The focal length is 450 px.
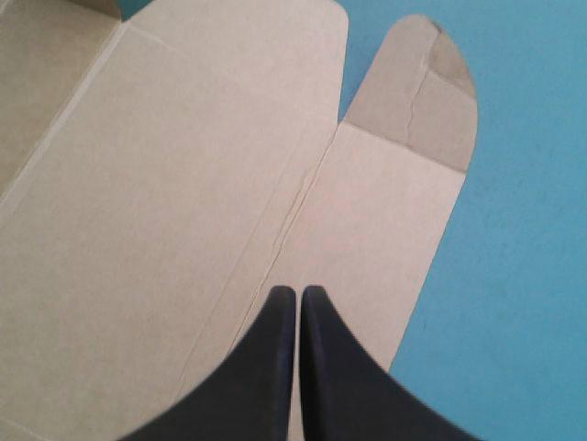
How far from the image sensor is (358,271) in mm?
310

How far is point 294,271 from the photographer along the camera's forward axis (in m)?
0.309

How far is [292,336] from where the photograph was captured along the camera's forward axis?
3.72 inches

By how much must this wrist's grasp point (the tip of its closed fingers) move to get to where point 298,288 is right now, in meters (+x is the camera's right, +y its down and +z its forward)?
(0.003, 0.028, 0.183)

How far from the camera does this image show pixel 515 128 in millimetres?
342

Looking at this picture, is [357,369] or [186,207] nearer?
[357,369]

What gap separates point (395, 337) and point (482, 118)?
0.573 feet

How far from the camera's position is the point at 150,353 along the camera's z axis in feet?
0.957

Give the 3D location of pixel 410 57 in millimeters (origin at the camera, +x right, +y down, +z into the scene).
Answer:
(92, -110, 355)

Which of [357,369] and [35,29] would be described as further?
[35,29]

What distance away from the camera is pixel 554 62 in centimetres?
35.7

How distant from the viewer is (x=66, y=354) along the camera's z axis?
29.0 cm

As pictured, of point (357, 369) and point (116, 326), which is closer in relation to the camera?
point (357, 369)

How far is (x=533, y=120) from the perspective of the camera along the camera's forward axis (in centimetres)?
34.4

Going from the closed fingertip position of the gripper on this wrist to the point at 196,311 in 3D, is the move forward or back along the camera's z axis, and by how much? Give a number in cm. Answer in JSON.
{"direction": "forward", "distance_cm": 17.7}

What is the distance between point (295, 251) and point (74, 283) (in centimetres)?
14.8

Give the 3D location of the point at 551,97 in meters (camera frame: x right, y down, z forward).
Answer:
(0.198, -0.077, 0.349)

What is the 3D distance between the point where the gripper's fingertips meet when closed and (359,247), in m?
0.197

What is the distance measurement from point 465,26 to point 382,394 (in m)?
0.358

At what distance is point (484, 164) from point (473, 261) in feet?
0.237

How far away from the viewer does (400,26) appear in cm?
36.2

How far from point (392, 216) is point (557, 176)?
0.412 ft

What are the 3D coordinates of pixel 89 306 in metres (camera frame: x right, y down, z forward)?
(-0.133, 0.070, 0.299)

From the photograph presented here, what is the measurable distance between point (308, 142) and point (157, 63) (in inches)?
5.17

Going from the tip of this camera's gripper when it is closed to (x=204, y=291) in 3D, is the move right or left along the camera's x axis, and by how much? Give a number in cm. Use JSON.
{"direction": "left", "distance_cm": 6.0}
